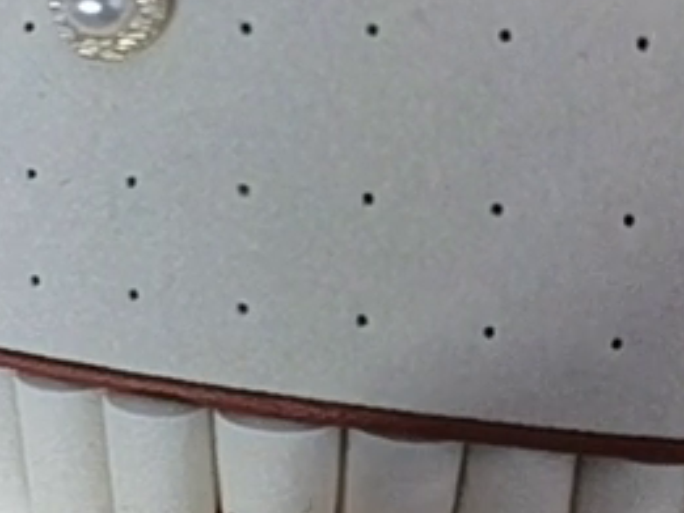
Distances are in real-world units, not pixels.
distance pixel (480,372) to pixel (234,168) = 3.6 cm
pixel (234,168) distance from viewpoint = 10.2 cm
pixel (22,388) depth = 11.7 cm
